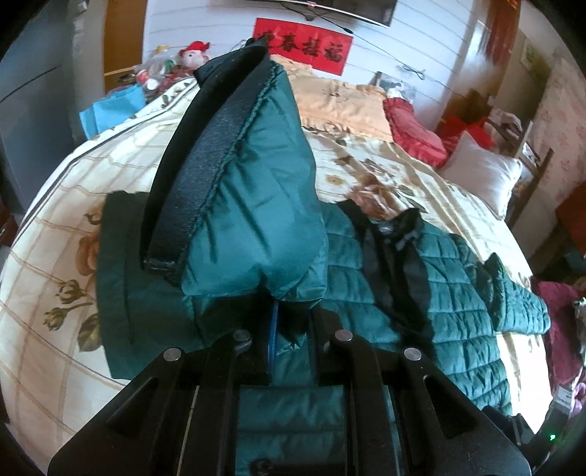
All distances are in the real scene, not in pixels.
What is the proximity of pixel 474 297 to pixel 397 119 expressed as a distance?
900 mm

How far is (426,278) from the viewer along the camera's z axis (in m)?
0.30

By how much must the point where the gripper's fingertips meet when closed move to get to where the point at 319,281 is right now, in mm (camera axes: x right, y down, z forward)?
(12, -17, -38)

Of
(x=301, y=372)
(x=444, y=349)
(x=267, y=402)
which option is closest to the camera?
(x=267, y=402)

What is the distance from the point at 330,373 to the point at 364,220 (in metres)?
0.30

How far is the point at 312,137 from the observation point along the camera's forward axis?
605 mm

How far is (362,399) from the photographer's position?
0.05 m

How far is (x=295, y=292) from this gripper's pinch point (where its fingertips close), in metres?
0.04

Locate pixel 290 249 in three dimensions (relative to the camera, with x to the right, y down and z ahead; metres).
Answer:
(0.000, 0.004, 0.083)

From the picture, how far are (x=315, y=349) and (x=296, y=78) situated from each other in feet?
3.32

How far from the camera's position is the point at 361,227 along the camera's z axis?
32.8 cm

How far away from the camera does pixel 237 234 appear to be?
0.08m

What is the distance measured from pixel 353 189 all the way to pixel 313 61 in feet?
2.94

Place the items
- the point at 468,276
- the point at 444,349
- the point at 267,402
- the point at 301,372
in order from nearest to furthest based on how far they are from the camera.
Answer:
1. the point at 267,402
2. the point at 301,372
3. the point at 444,349
4. the point at 468,276

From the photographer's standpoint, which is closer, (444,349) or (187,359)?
(187,359)

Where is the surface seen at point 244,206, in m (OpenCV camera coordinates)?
(-0.015, -0.011, 0.075)

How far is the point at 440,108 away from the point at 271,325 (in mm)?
1474

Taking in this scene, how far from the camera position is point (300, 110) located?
0.78 meters

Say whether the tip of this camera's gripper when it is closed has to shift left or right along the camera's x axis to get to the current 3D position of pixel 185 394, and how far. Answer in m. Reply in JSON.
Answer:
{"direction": "left", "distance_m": 0.033}

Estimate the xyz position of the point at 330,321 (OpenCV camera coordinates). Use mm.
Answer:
(16, 33, 86)

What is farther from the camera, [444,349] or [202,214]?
[444,349]

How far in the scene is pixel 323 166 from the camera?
494mm

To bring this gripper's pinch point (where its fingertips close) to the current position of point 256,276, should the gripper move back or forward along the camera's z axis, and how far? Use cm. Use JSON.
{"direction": "back", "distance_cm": 4.6}

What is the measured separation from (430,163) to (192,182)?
1.06 m

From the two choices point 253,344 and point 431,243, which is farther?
point 431,243

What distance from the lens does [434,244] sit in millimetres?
344

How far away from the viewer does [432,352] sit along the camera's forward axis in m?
0.21
